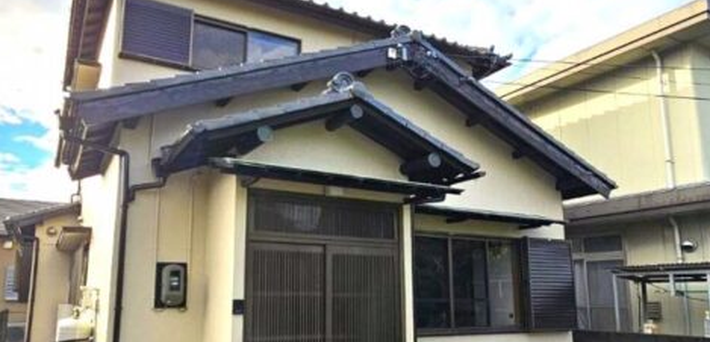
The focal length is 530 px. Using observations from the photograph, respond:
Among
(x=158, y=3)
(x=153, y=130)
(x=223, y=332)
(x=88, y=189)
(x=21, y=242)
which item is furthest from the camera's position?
(x=21, y=242)

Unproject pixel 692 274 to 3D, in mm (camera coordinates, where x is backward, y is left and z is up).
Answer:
(-8383, -5170, -1611)

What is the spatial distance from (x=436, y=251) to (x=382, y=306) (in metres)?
2.07

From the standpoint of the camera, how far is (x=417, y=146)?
6073 mm

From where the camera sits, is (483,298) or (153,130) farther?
(483,298)

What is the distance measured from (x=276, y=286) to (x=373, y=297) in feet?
3.57

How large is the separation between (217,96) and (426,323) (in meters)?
4.00

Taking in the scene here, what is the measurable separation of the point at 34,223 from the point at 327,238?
800cm

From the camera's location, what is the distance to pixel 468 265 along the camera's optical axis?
7.74 m

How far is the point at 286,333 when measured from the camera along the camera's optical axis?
5105mm

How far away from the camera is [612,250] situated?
36.0ft

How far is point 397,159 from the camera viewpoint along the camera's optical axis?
20.9 feet

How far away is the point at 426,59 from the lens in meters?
7.39

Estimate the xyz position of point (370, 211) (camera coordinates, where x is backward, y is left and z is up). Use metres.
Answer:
(-5.83, -0.16, -0.45)

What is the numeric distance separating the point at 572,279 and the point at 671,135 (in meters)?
4.21

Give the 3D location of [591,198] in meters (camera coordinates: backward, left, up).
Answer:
(-11.35, -4.89, -0.61)

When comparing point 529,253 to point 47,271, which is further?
point 47,271

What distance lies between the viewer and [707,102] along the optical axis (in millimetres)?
10454

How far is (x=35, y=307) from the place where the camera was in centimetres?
1014

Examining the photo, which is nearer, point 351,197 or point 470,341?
point 351,197

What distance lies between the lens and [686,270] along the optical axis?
26.3 ft

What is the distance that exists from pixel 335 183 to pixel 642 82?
8.51 meters

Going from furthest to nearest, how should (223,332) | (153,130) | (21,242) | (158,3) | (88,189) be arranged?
(21,242) > (88,189) > (158,3) > (153,130) > (223,332)
